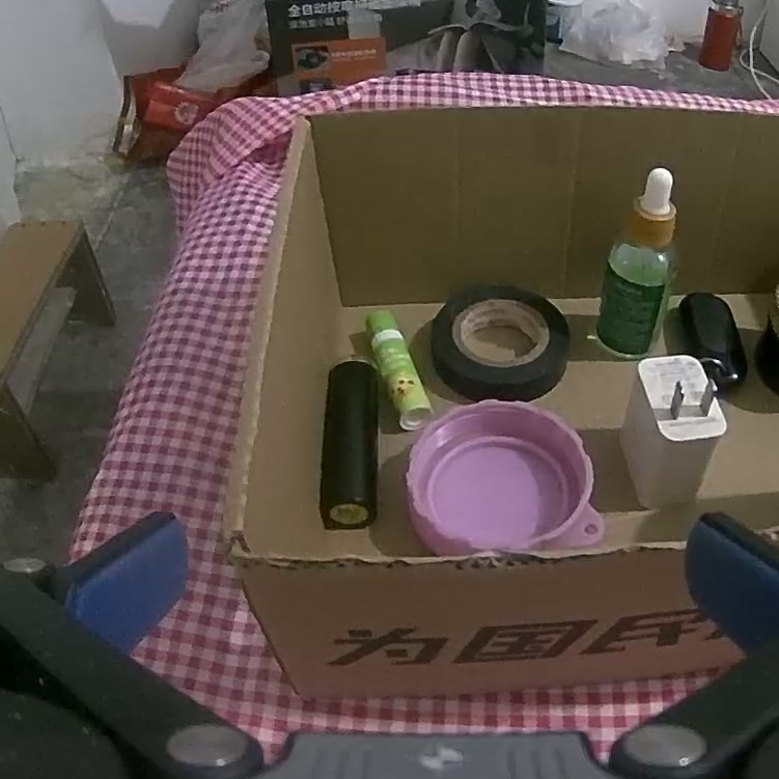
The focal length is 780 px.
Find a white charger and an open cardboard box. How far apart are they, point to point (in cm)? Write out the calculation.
White charger: at (672, 437), depth ≈ 28.2 cm
Open cardboard box: at (639, 629), depth ≈ 21.7 cm
Difference in the image plane ≈ 5.8 cm
Depth difference = 28.2 − 21.7 = 6.5 cm
Total distance = √(difference in the image plane² + depth difference²) = √(5.8² + 6.5²) = 8.7 cm
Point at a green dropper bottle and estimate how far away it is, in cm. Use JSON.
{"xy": [639, 286], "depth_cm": 34.3}
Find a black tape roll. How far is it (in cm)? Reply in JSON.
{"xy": [499, 343], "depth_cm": 37.6}
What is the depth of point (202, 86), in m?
1.318
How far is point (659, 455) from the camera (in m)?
0.292
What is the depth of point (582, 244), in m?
0.384
